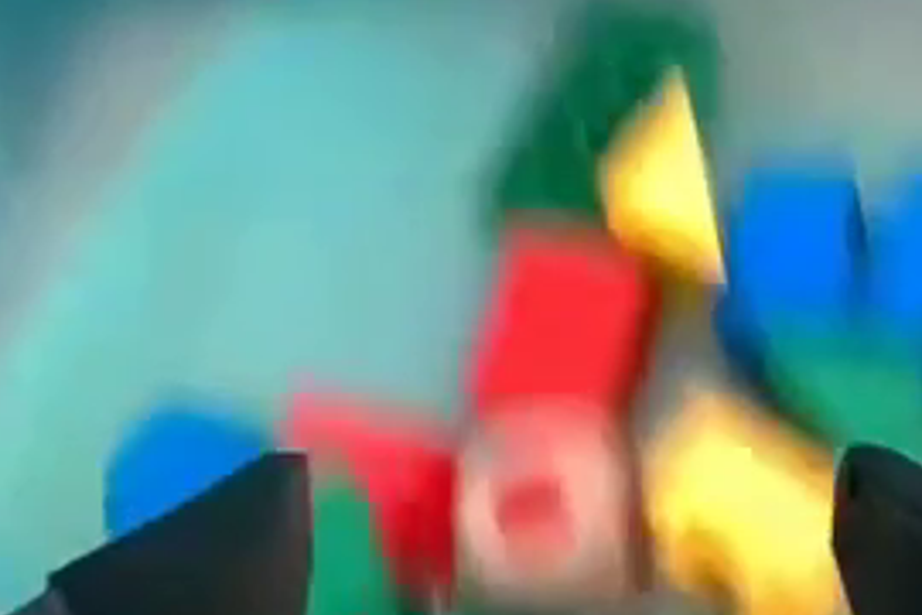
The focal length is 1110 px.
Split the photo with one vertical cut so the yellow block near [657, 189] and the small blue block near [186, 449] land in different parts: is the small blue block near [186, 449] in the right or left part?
left
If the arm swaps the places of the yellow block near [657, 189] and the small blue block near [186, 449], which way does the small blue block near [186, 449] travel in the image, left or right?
right
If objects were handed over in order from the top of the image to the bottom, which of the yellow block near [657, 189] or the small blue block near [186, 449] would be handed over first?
the yellow block
